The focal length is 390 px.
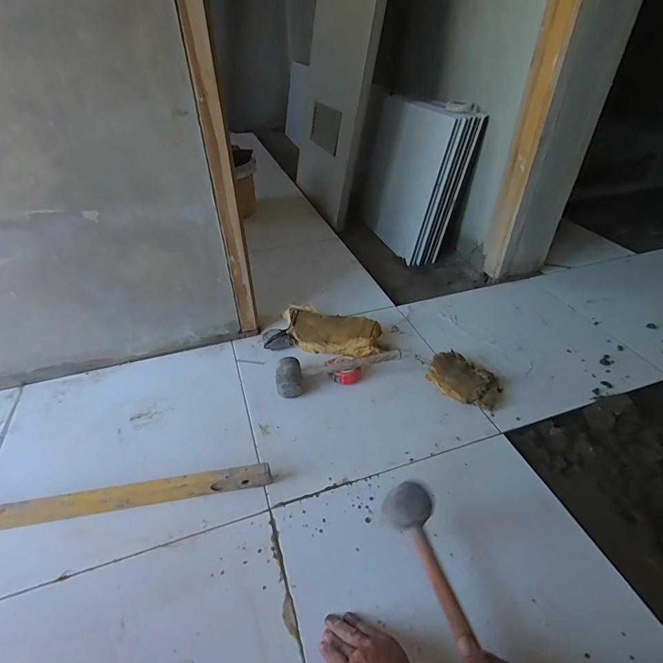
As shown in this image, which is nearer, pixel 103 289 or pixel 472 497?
pixel 472 497

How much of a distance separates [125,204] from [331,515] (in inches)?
28.68

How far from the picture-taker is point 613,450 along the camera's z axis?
2.544 feet

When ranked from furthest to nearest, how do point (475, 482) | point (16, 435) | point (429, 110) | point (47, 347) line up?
point (429, 110) → point (47, 347) → point (16, 435) → point (475, 482)

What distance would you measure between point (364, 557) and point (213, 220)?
28.69 inches

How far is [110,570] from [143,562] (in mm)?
51

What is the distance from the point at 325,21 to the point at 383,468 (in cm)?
187.0

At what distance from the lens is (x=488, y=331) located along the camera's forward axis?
3.537 feet

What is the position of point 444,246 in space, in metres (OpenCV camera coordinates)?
(0.451, -0.338, 1.537)

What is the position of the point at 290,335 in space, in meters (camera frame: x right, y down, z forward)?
(-0.108, 0.012, 1.023)

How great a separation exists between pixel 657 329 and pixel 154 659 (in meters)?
1.376

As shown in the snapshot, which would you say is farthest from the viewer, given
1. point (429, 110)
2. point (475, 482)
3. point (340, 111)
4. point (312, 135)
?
point (312, 135)

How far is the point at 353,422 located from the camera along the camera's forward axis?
0.840m

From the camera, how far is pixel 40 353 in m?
0.920

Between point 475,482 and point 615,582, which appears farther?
point 475,482

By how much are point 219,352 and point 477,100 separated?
3.830 ft

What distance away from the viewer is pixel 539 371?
0.965 metres

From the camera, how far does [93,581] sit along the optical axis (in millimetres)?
613

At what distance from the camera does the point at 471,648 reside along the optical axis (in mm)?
463

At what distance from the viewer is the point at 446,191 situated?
135.5 cm

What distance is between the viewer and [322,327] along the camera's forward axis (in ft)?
3.362

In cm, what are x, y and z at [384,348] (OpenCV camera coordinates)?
(14.3, 4.5, 103.9)

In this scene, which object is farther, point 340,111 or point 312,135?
point 312,135
